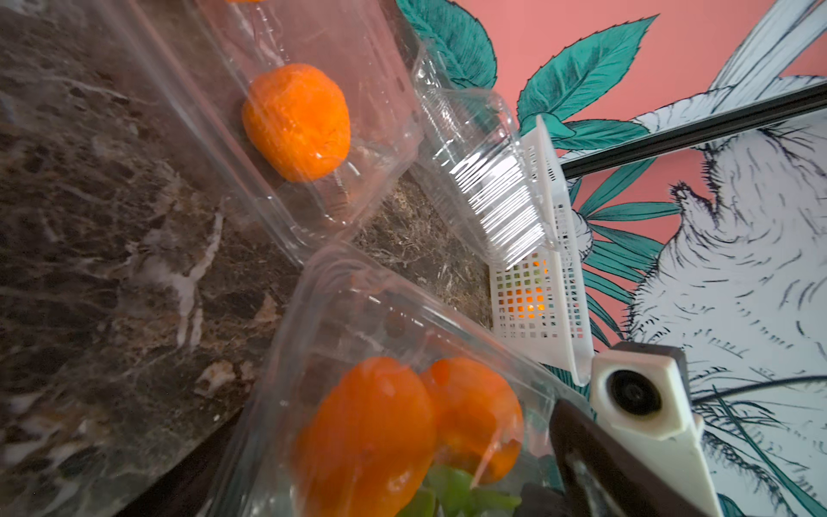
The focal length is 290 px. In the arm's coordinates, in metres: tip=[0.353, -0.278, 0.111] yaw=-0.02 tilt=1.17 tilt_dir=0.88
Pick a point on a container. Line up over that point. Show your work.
Container: pixel (205, 45)
Going straight down, the gripper lands at: (253, 396)
Error right in the picture ≈ -0.056 m
Error up in the picture ≈ 0.163 m
Picture right, in the arm's axes = (cos(yaw), sin(yaw)) = (cos(-0.02), sin(-0.02)) = (1.000, -0.020)
Picture up, in the arm's axes = (-sin(yaw), cos(yaw)) = (0.020, 1.000)
Move = error right · picture right + error up · picture up = -0.056 · (1.000, -0.020) + 0.163 · (0.020, 1.000) = (-0.053, 0.164) m
New position = tip + move = (0.353, -0.278) + (-0.053, 0.164) = (0.300, -0.114) m
Length of the move = √((-0.053)² + 0.164²) = 0.172 m
Lined up already (within 0.02 m)? 0.172 ≥ 0.02, so no
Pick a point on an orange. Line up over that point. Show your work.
Orange: pixel (294, 112)
Going straight down, the gripper lands at: (253, 396)
Error right in the picture ≈ -0.025 m, after correcting for the viewing angle (in raw pixels, the point is right of the landing spot)
Error up in the picture ≈ 0.124 m
Picture right, in the arm's axes = (cos(yaw), sin(yaw)) = (cos(-0.02), sin(-0.02)) = (1.000, -0.020)
Picture up, in the arm's axes = (-sin(yaw), cos(yaw)) = (0.020, 1.000)
Move = error right · picture right + error up · picture up = -0.025 · (1.000, -0.020) + 0.124 · (0.020, 1.000) = (-0.023, 0.124) m
New position = tip + move = (0.353, -0.278) + (-0.023, 0.124) = (0.330, -0.154) m
Length of the move = √((-0.023)² + 0.124²) = 0.126 m
Lined up already (within 0.02 m)? 0.126 ≥ 0.02, so no
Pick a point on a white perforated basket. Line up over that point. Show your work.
White perforated basket: pixel (530, 289)
Going straight down, the gripper lands at: (253, 396)
Error right in the picture ≈ 0.317 m
Error up in the picture ≈ 0.098 m
Picture right, in the arm's axes = (cos(yaw), sin(yaw)) = (cos(-0.02), sin(-0.02)) = (1.000, -0.020)
Picture up, in the arm's axes = (-sin(yaw), cos(yaw)) = (0.020, 1.000)
Move = error right · picture right + error up · picture up = 0.317 · (1.000, -0.020) + 0.098 · (0.020, 1.000) = (0.319, 0.092) m
New position = tip + move = (0.353, -0.278) + (0.319, 0.092) = (0.672, -0.186) m
Length of the move = √(0.319² + 0.092²) = 0.332 m
Lined up already (within 0.02 m)? 0.332 ≥ 0.02, so no
